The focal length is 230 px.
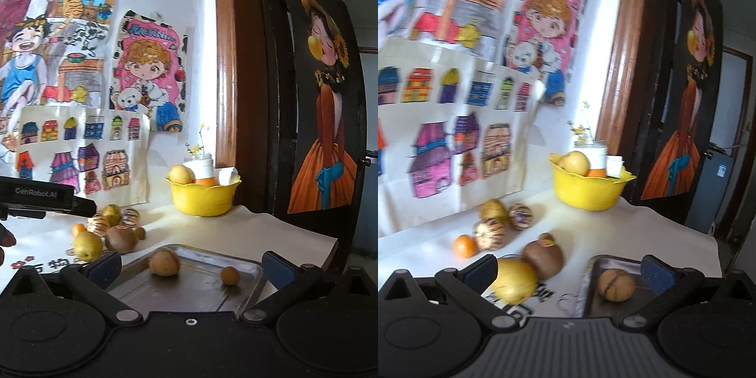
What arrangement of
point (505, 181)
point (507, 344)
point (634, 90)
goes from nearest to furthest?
1. point (507, 344)
2. point (505, 181)
3. point (634, 90)

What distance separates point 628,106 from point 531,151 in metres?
0.305

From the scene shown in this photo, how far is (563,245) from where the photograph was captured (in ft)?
1.268

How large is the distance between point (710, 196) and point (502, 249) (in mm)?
1851

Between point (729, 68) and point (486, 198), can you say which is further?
point (729, 68)

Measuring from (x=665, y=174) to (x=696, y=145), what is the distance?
1.147 feet

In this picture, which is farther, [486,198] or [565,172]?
[565,172]

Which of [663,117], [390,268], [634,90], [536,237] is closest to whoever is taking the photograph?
[390,268]

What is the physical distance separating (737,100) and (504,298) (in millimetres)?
2587

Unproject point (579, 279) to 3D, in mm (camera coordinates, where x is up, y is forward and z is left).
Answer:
(-131, 308, -18)

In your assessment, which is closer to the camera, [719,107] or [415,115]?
[415,115]

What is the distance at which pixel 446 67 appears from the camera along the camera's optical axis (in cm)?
24.6

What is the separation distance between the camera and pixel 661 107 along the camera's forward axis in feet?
2.626

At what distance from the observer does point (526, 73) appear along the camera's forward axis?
0.409m

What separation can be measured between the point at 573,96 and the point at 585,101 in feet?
0.141

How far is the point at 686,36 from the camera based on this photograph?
0.754 meters

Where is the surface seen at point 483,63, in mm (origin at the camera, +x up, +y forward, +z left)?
(204, 302, 133)

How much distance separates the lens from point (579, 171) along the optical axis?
1.530 ft

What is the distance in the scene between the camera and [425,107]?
0.812 ft

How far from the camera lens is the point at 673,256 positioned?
1.328ft

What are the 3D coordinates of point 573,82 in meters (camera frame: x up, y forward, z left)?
(0.289, 0.564, -0.017)

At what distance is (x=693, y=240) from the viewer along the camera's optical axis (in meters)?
0.486

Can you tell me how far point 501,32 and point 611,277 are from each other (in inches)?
16.76
